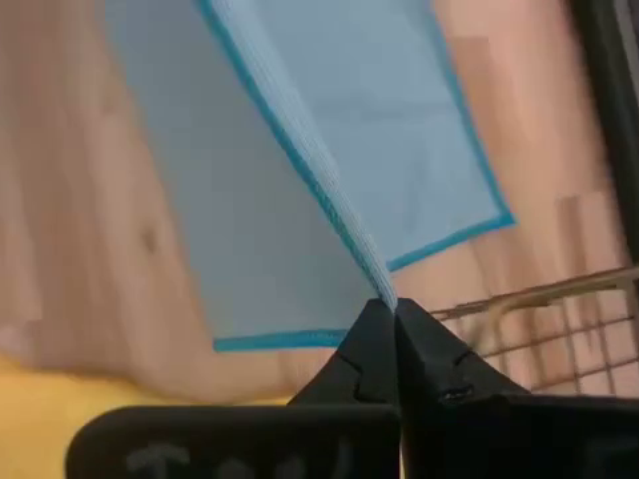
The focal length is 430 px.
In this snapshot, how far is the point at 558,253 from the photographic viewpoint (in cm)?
27.6

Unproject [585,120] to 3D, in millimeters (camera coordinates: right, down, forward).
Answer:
(183, -82, 288)

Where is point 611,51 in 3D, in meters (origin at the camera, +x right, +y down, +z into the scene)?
(0.195, -0.126, 0.277)

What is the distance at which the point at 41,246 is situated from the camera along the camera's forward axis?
225mm

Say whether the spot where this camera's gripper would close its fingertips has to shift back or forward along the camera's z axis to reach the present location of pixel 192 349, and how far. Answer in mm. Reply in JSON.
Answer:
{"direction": "forward", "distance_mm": 125}

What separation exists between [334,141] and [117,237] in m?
0.130

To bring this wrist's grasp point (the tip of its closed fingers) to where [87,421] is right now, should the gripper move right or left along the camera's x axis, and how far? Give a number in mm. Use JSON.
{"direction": "left", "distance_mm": 35}

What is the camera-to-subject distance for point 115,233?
0.759 feet

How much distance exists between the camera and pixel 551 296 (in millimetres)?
273

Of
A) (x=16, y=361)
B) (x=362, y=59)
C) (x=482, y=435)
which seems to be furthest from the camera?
(x=362, y=59)

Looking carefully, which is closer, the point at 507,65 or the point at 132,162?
the point at 132,162

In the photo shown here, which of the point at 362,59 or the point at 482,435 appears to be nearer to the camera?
the point at 482,435

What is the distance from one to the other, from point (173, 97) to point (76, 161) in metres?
0.060

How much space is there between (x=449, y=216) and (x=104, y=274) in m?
0.198

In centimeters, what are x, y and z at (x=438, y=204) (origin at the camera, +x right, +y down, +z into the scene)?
(7.4, -2.2, 26.5)

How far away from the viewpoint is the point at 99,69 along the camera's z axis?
0.236 m

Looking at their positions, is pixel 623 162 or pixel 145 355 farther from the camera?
pixel 623 162

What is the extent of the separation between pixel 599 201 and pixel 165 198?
0.279 m

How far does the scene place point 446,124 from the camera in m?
0.269

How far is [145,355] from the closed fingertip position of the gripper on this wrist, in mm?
167

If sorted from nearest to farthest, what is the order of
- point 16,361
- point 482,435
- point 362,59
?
point 482,435
point 16,361
point 362,59

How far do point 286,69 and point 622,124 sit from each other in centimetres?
22.3

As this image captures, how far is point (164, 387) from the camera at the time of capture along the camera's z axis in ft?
0.754

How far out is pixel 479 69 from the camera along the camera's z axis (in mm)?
276

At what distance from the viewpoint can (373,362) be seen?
0.071 m

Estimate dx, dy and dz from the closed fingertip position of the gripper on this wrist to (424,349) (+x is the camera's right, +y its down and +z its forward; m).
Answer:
(0.002, 0.000, -0.033)

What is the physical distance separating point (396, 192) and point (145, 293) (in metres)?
0.152
